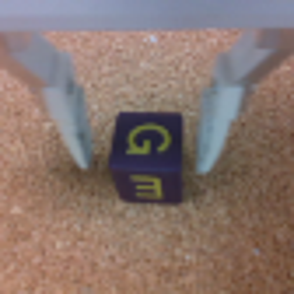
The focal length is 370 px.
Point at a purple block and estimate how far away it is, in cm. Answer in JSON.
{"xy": [145, 162], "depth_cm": 16.5}
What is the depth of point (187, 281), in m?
0.169
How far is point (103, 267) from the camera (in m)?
0.176
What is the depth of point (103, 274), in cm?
17.4
